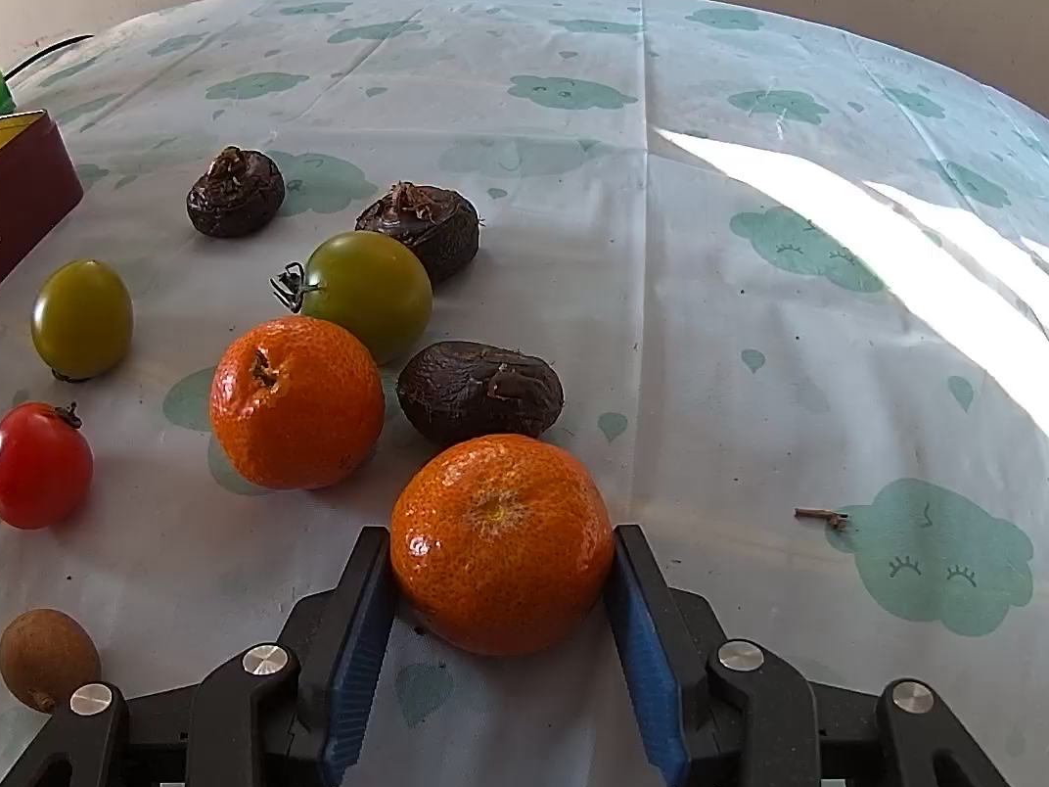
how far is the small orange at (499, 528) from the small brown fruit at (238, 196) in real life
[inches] Straight-line distance, the small brown fruit at (238, 196) to the small orange at (499, 528): 6.4 inches.
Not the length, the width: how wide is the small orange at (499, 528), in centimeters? The span of the small orange at (499, 528) from edge to edge is 3.9 centimeters.
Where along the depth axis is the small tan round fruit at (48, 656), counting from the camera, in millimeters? From the viewpoint of this photo, the small tan round fruit at (48, 656) is 91 millimeters away.
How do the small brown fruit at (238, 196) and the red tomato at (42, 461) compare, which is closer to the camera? Between the small brown fruit at (238, 196) and the red tomato at (42, 461), the one that comes first in depth is the red tomato.
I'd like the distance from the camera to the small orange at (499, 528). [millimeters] The estimated depth of the small orange at (499, 528) from the camera is 98 millimeters.
